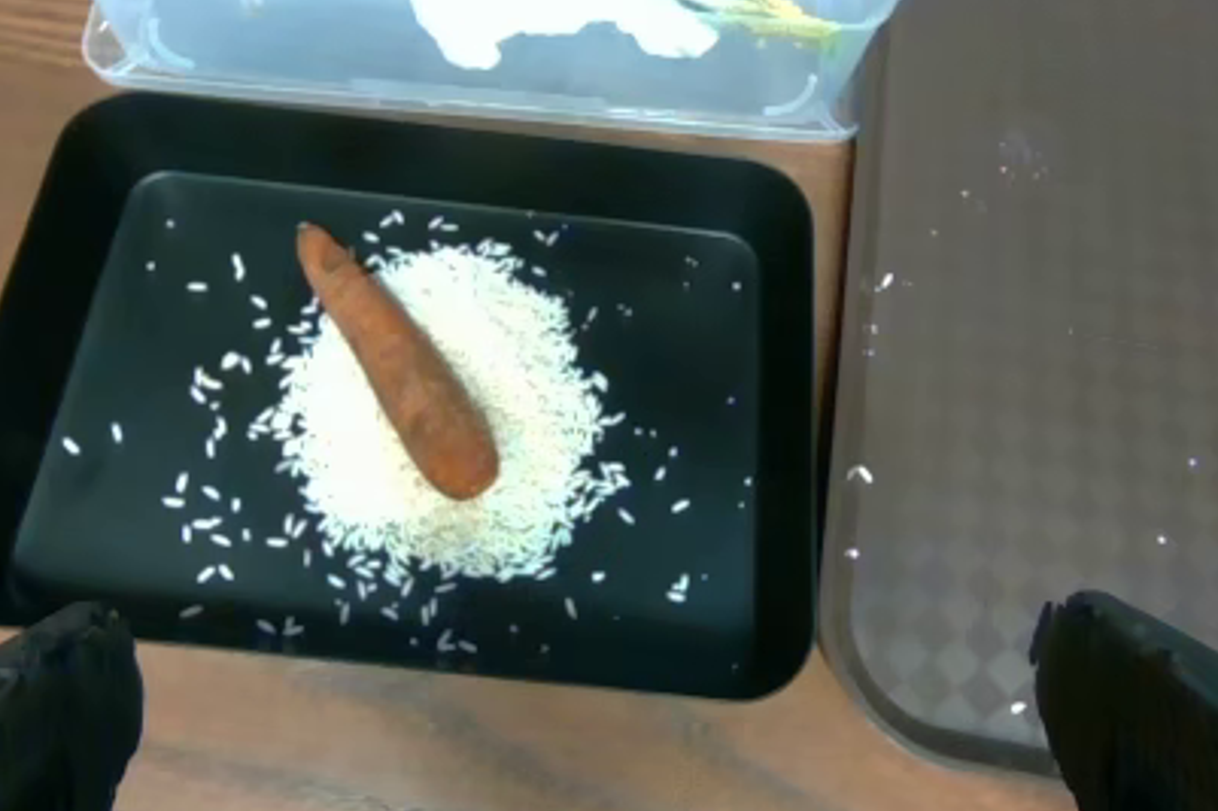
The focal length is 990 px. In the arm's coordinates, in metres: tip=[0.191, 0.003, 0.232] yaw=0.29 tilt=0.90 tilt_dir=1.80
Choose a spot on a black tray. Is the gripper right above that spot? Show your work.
Black tray: at (186, 186)
Where the gripper would land: (515, 730)
Offset right in the picture: about -0.136 m
Offset up in the picture: about 0.193 m
Picture right, in the arm's axes = (cos(yaw), sin(yaw)) = (cos(0.29), sin(0.29)) = (0.958, 0.286)
Picture up, in the arm's axes = (-sin(yaw), cos(yaw)) = (-0.286, 0.958)
Move = offset right * picture right + offset up * picture up = -0.136 * (0.958, 0.286) + 0.193 * (-0.286, 0.958) = (-0.185, 0.146) m
Target = tip + move = (0.191, 0.003) + (-0.185, 0.146) = (0.006, 0.149) m
Distance to move = sqrt((-0.185)^2 + 0.146^2) = 0.236 m
Lined up (within 0.02 m)? 0.236 >= 0.02, so no
